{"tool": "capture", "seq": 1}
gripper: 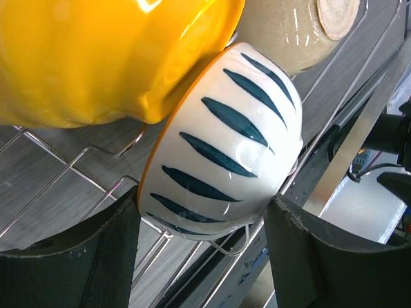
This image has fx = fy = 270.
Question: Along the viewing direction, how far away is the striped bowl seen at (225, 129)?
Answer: The striped bowl seen at (225, 129) lies at roughly 9.9 centimetres from the camera.

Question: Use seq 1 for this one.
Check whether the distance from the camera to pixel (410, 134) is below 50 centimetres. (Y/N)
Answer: Y.

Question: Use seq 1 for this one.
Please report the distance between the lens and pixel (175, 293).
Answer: The range from the camera to pixel (175, 293) is 28.2 centimetres.

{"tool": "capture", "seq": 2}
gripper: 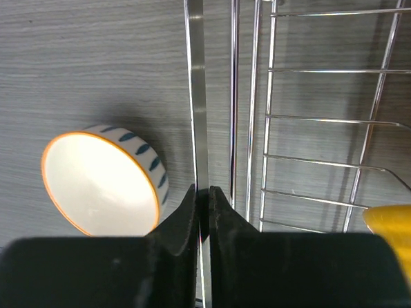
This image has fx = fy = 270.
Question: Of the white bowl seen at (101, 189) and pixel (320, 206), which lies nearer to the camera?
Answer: Comparing how far the white bowl seen at (101, 189) and pixel (320, 206) are from the camera, the nearer is pixel (320, 206).

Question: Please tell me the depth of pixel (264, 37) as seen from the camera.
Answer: The z-distance from the camera to pixel (264, 37) is 18.2 centimetres.

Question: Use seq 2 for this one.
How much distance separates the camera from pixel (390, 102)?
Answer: The distance from the camera to pixel (390, 102) is 17.4 centimetres.

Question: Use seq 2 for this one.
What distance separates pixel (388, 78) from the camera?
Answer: Pixel (388, 78) lies at roughly 16.9 centimetres from the camera.

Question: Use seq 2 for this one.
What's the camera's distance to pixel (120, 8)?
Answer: In camera coordinates, pixel (120, 8) has a depth of 20.6 centimetres.

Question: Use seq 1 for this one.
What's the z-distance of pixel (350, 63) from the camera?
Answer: Seen from the camera, pixel (350, 63) lies at a depth of 39.5 centimetres.

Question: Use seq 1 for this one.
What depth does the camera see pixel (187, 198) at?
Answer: The depth of pixel (187, 198) is 10.4 centimetres.

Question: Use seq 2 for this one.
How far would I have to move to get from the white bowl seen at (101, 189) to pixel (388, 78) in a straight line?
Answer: From the white bowl seen at (101, 189) to pixel (388, 78) it is 25.0 centimetres.

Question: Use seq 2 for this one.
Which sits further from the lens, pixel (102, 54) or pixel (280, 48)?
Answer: Between pixel (280, 48) and pixel (102, 54), the object deeper in the scene is pixel (102, 54).

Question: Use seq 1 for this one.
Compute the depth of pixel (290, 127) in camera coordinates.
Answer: Looking through the camera, pixel (290, 127) is about 11.4 centimetres away.

